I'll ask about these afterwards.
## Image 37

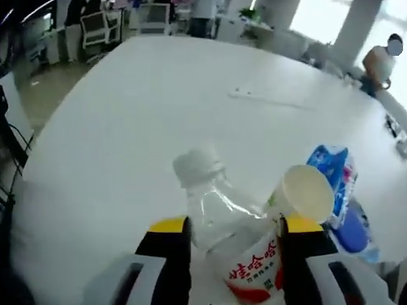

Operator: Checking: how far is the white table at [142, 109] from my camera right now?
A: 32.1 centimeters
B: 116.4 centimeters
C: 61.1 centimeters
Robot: A
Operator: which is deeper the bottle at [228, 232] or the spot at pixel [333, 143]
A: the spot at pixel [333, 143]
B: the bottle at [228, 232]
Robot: A
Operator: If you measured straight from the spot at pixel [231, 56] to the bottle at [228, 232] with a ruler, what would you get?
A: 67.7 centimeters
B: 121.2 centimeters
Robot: A
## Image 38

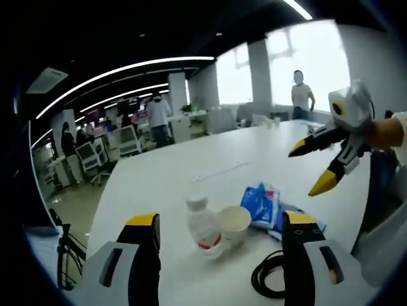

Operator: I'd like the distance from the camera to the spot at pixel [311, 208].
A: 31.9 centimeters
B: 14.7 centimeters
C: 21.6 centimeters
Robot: A
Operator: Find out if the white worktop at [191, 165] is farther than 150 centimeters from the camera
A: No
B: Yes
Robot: A
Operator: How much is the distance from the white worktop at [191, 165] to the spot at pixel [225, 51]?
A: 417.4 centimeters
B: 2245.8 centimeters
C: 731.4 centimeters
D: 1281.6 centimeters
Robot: A
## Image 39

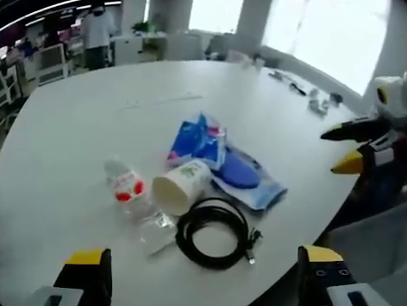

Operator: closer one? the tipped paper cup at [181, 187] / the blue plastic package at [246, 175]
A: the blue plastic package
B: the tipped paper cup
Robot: B
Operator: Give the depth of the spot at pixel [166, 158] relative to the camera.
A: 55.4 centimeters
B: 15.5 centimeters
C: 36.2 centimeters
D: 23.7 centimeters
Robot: C
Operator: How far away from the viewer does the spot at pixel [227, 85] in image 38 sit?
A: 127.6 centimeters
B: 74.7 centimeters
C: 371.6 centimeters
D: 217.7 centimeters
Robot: C
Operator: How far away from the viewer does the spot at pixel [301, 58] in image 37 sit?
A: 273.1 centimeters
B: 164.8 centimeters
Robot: B
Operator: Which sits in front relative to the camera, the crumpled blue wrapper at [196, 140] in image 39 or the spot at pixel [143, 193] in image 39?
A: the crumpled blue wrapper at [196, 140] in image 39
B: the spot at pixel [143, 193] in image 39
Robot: B
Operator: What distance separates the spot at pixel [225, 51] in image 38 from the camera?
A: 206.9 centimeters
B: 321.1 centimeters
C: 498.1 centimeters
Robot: B
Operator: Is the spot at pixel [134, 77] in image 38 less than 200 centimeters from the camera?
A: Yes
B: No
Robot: B
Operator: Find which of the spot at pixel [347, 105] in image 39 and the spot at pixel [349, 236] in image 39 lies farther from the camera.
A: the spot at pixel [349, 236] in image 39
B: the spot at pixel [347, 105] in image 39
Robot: B
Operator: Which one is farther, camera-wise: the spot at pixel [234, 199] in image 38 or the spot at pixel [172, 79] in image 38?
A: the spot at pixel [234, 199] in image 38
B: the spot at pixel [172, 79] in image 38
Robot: B
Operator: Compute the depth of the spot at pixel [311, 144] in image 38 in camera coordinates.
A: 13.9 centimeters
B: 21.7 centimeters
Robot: B
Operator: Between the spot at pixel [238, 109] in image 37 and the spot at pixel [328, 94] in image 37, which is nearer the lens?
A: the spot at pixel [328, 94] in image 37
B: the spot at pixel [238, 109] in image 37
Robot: B
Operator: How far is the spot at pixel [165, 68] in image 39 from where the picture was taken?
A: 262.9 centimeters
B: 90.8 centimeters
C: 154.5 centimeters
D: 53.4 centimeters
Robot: B
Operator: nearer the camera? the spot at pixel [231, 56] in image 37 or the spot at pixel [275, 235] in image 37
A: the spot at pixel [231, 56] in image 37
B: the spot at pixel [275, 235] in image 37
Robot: B
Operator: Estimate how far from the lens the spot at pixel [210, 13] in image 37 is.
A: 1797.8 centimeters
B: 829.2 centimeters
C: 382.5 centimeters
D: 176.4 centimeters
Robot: D
